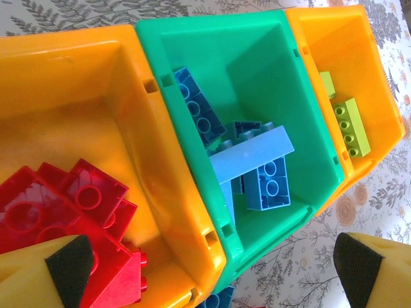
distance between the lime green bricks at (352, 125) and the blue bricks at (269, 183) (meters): 0.13
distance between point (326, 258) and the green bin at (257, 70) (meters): 0.23
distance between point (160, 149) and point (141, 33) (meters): 0.06
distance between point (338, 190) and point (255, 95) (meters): 0.11
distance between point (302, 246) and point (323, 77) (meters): 0.19
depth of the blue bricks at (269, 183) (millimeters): 206
